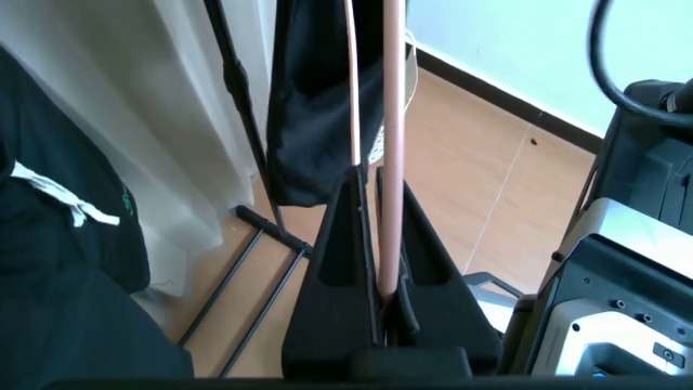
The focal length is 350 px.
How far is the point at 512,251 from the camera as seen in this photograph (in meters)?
1.292

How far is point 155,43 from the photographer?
59.1 cm

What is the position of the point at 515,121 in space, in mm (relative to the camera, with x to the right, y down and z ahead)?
(757, -326, 1537)

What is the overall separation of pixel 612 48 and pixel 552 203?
1.880 ft

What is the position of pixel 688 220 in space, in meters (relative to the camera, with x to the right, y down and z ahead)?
(0.374, 0.026, 0.378)

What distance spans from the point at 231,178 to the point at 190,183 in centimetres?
12.3

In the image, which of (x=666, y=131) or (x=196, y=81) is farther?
(x=196, y=81)

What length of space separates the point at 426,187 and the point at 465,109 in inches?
17.37

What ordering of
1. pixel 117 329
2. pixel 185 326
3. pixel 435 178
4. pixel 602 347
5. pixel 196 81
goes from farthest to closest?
pixel 435 178
pixel 185 326
pixel 196 81
pixel 117 329
pixel 602 347

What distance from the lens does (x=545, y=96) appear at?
1.449 meters

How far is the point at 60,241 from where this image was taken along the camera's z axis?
357 mm

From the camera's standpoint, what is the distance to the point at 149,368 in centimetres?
40.4

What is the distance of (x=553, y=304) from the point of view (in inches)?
14.42

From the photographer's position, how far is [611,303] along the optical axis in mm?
364

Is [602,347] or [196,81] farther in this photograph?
[196,81]

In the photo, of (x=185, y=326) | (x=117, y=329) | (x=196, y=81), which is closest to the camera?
(x=117, y=329)

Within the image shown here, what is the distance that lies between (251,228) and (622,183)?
43.39 inches

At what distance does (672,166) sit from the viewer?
0.406 meters

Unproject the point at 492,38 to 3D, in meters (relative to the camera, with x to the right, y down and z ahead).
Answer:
(0.584, -0.619, 1.372)

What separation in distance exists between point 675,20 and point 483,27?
1.837ft

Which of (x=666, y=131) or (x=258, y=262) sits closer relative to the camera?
(x=666, y=131)

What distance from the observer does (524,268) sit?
1.270 metres

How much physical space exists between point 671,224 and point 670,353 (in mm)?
135
